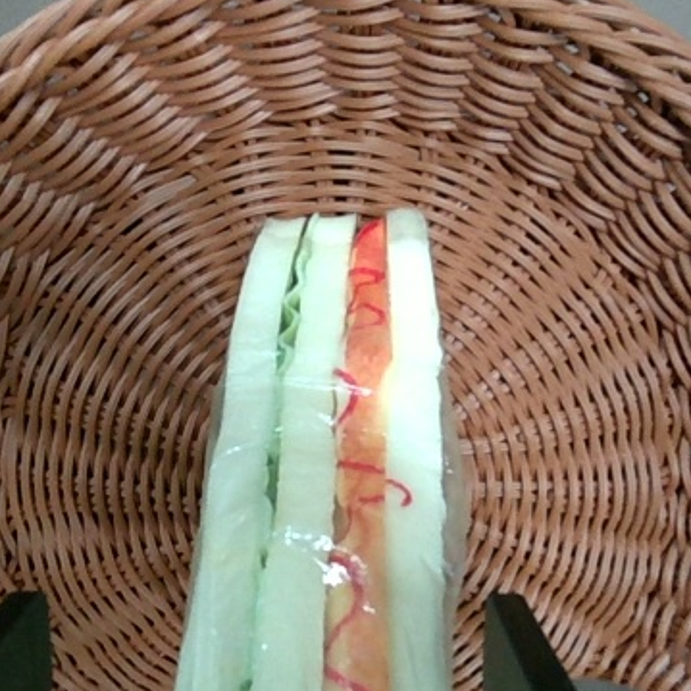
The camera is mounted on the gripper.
In this image, the sandwich at (324, 511) sits on the gripper's right.
